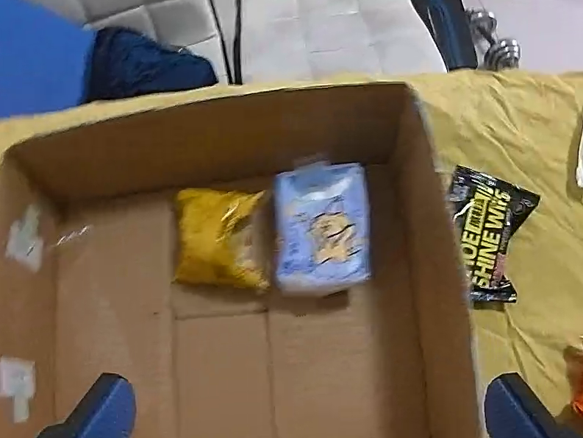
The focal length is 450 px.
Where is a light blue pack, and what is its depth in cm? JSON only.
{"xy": [322, 230], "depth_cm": 32.8}
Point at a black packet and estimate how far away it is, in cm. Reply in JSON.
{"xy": [491, 235], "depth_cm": 35.3}
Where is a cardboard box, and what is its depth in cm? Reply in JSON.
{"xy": [441, 218], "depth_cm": 26.4}
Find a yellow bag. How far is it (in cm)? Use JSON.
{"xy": [220, 235], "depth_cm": 33.7}
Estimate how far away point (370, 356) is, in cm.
33.6
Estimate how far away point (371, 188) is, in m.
0.380
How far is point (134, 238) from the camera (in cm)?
38.0
